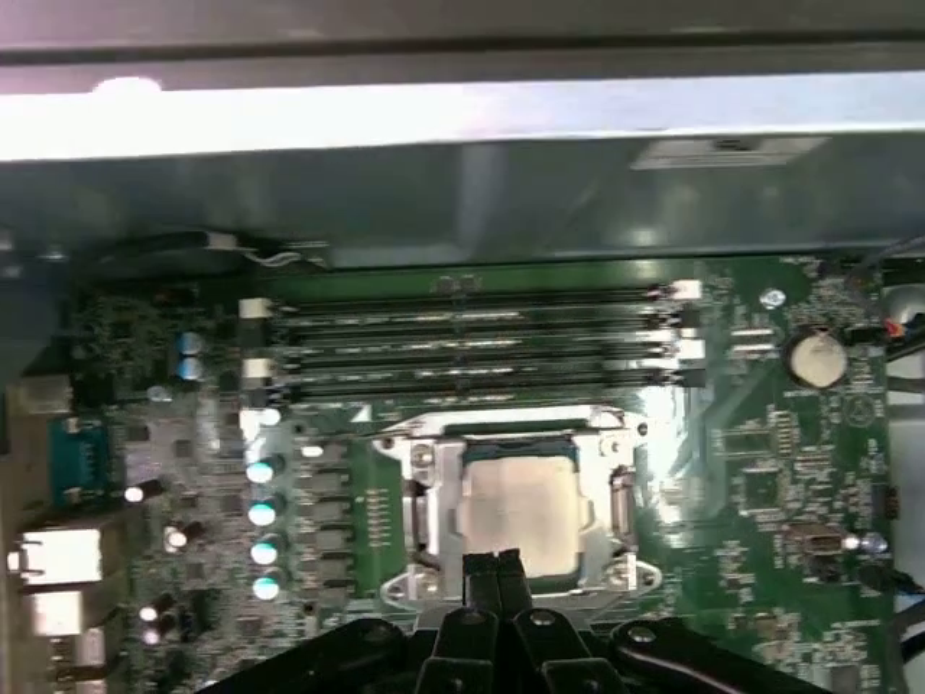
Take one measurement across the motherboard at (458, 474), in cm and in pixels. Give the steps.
Physical size: about 30.6 cm
Opposite edges: (45, 474), (889, 474)
Size in pixels = 889 - 45 = 844 px
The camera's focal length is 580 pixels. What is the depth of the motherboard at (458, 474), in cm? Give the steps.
Depth = focal length * physical size / size in pixels = 580 * 30.6 / 844 = 21.0 cm
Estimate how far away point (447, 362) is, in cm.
20.9
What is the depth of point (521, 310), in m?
0.210
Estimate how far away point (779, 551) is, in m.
0.215
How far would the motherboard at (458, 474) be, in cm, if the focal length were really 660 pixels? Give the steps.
Depth = focal length * physical size / size in pixels = 660 * 30.6 / 844 = 23.9 cm
